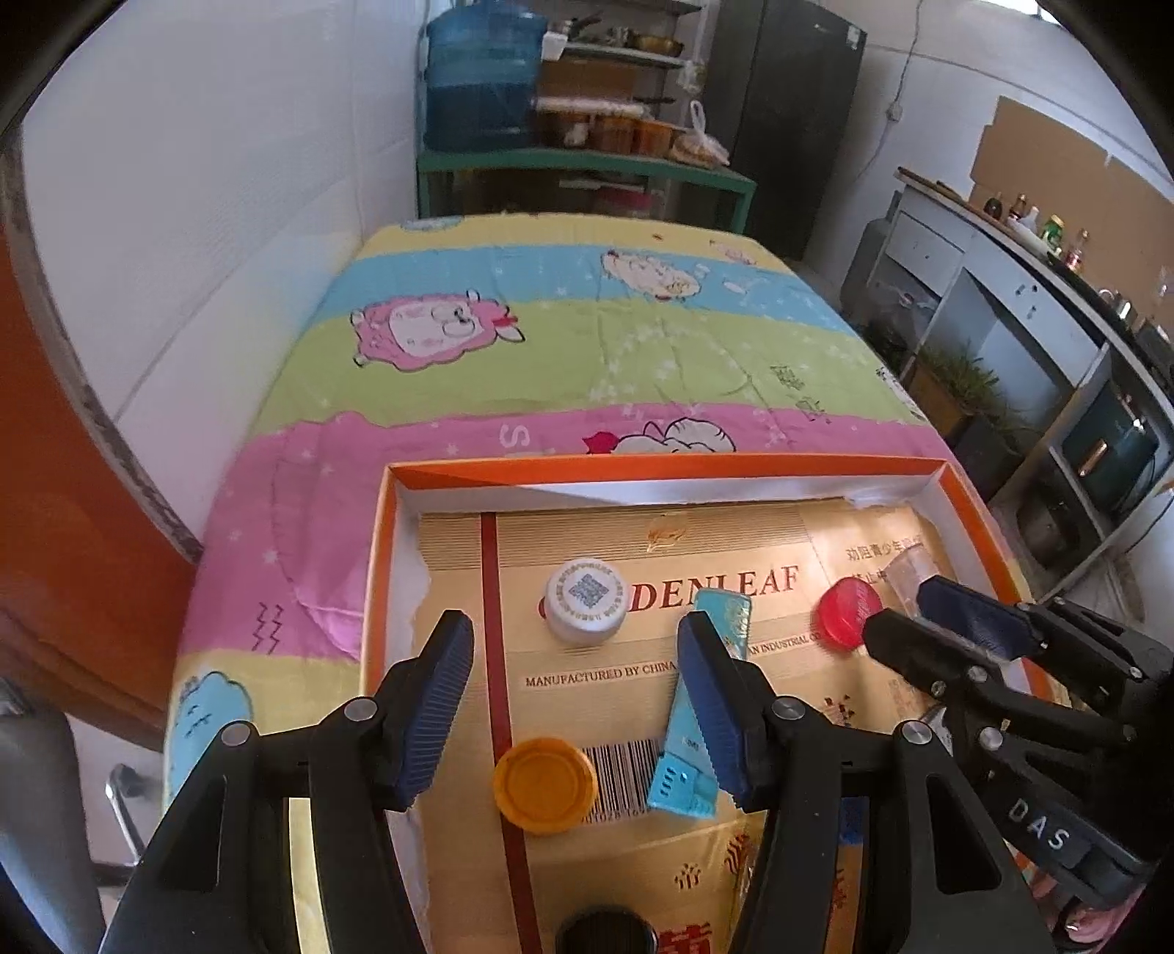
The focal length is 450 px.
- To widen the gap between the red cap near x=841, y=610 and the white cap near x=588, y=594 by moving only the white cap near x=588, y=594, should it be shoved left or right in the image?
- Left.
- In the camera image, the red cap near x=841, y=610 is present on which side of the white cap near x=588, y=594: right or left?
- Right.
